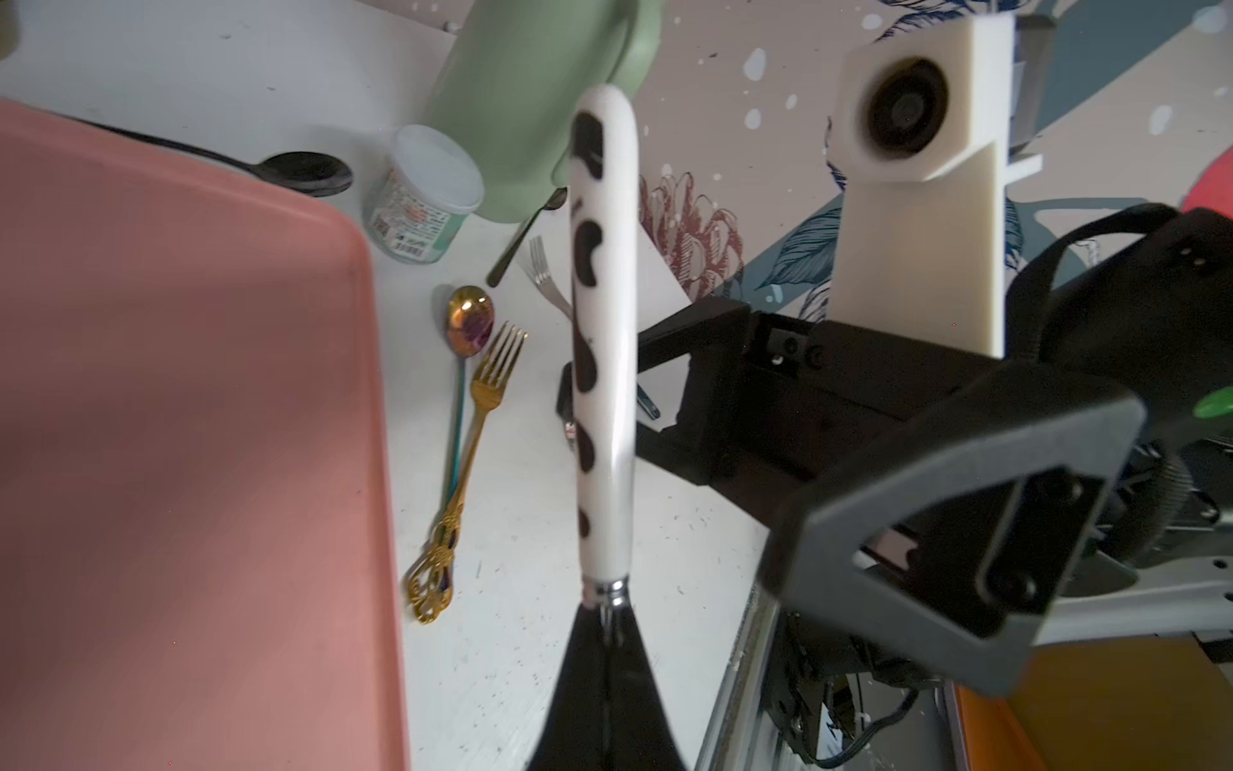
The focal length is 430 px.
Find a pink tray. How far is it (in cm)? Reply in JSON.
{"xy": [199, 598], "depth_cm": 18.5}
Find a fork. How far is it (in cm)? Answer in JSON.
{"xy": [430, 576], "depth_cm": 24.7}
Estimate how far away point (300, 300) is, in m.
0.27
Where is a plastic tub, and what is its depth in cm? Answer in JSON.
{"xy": [430, 194], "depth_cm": 30.4}
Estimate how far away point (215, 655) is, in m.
0.18
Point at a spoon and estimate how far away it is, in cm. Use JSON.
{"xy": [306, 172], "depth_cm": 31.1}
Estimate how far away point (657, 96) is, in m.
0.67
